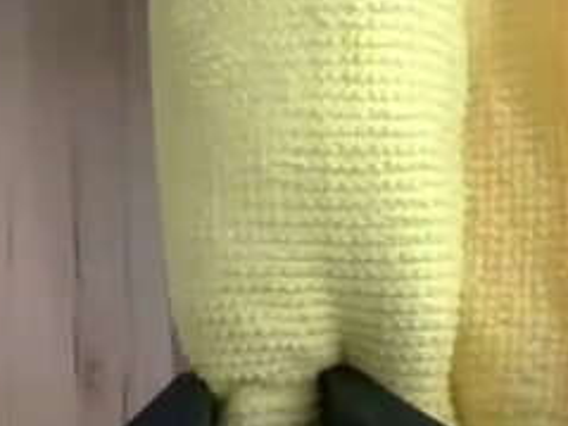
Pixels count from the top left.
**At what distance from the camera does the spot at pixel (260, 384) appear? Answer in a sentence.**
The depth of the spot at pixel (260, 384) is 99 mm.

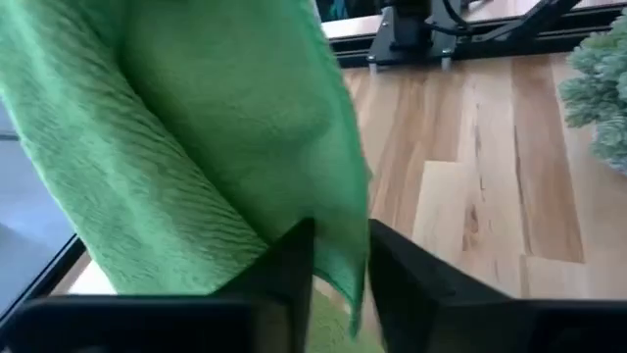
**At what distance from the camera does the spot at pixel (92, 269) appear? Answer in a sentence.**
The depth of the spot at pixel (92, 269) is 389 mm.

